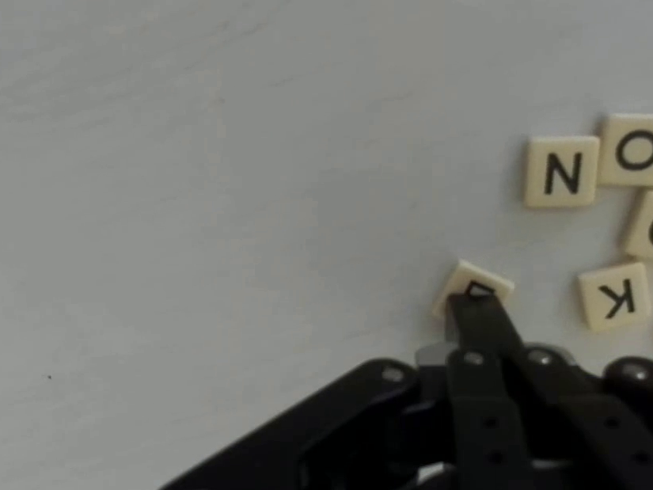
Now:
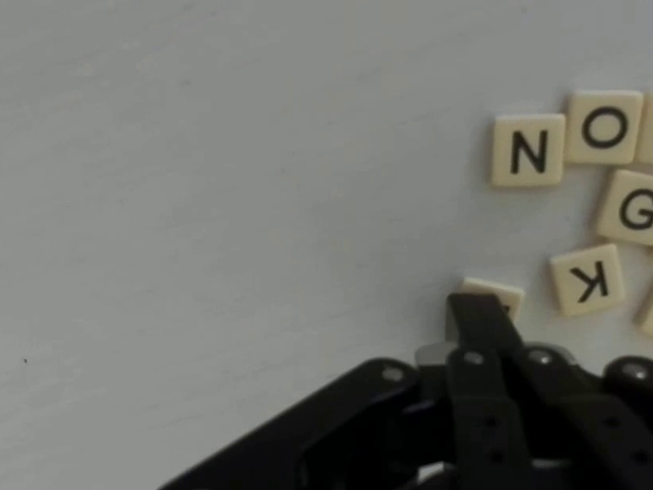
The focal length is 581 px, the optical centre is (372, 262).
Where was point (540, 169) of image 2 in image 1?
[573, 190]
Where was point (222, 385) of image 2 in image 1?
[249, 399]
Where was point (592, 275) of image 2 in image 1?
[620, 293]
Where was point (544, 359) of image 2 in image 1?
on the gripper
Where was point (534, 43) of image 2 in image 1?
[571, 67]
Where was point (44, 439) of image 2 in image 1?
[67, 454]
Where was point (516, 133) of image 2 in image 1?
[551, 155]
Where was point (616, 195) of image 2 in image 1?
[646, 215]
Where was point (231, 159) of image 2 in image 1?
[265, 177]
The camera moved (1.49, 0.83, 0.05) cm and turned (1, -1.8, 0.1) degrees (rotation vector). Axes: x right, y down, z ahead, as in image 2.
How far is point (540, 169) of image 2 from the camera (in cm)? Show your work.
Same point in image 1: (573, 190)
Lens distortion: small
Without the rotation = (573, 190) rotated by (-1, 1.8, -0.1) degrees = (593, 199)
Disparity in x = 593 - 540 = 53 px
Pixels from centre = 593 - 372 = 221 px
Depth = (focal length * move right - pixels from centre * move ahead) / disparity = (581 * 1.49 - 221 * 0.05) / 53 = (865.69 - 11.05) / 53 = 854.64 / 53 = 16.1 cm
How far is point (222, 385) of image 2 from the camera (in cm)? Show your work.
Same point in image 1: (249, 399)
Lens distortion: small
Without the rotation = (249, 399) rotated by (-1, 1.8, -0.1) degrees = (268, 409)
Disparity in x = 268 - 222 = 46 px
Pixels from centre = 268 - 372 = -104 px
Depth = (focal length * move right - pixels from centre * move ahead) / disparity = (581 * 1.49 - (-104) * 0.05) / 46 = (865.69 - (-5.2)) / 46 = 870.89 / 46 = 18.9 cm
